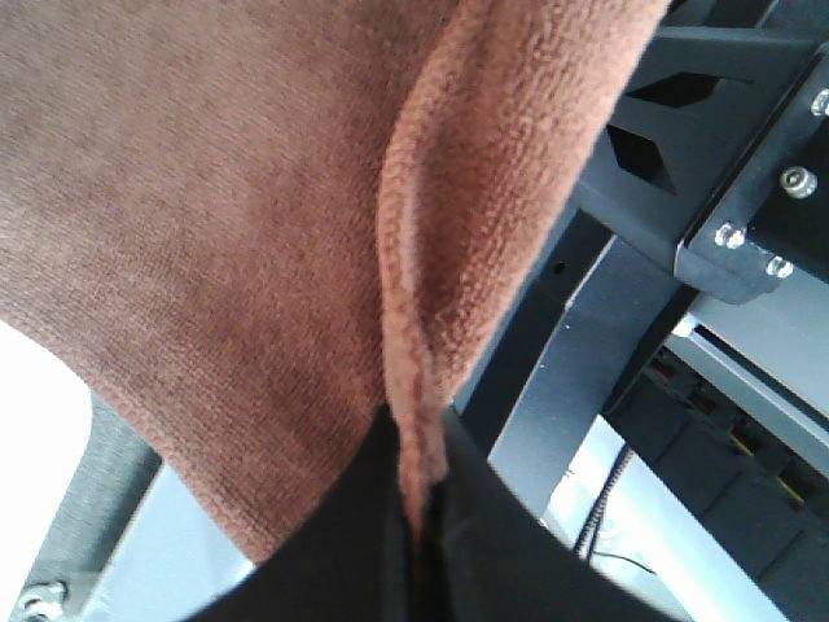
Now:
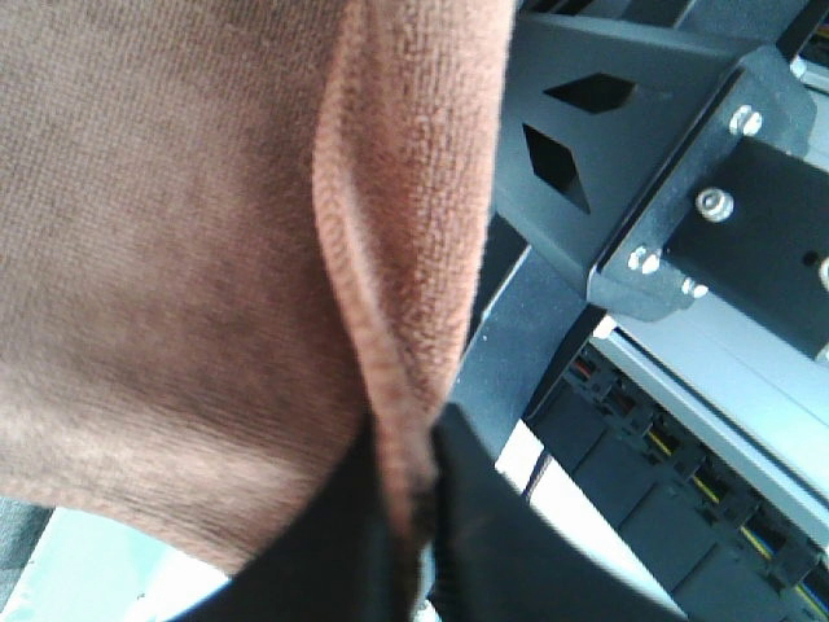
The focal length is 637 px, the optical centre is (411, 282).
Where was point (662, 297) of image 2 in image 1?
[747, 278]
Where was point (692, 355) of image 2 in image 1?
[776, 349]
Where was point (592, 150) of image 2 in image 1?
[677, 140]
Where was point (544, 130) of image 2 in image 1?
[628, 127]
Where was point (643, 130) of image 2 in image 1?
[727, 117]
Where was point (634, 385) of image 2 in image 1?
[714, 389]
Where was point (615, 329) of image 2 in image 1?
[696, 328]
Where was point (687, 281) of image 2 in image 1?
[771, 262]
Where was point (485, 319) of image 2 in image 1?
[568, 308]
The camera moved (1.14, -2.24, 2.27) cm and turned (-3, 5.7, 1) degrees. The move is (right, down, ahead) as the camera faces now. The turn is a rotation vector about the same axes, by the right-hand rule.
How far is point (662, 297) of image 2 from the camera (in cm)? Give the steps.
Same point in image 1: (747, 278)
Lens distortion: small
With the camera's turn undone = (747, 278) rotated by (3, -5.7, -1) degrees = (670, 240)
Parallax in y = 240 - 297 = -57 px
Pixels from centre = 240 - 282 = -42 px
Depth = (focal length * move down - pixels from centre * move ahead) / parallax = (637 * (-2.24) - (-42) * 2.27) / (-57) = (-1426.88 - (-95.34)) / (-57) = -1331.54 / (-57) = 23.4 cm
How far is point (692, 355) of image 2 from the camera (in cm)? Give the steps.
Same point in image 1: (776, 349)
Lens distortion: small
With the camera's turn undone = (776, 349) rotated by (3, -5.7, -1) degrees = (696, 307)
Parallax in y = 307 - 355 = -48 px
Pixels from centre = 307 - 282 = 25 px
Depth = (focal length * move down - pixels from centre * move ahead) / parallax = (637 * (-2.24) - 25 * 2.27) / (-48) = (-1426.88 - 56.75) / (-48) = -1483.63 / (-48) = 30.9 cm
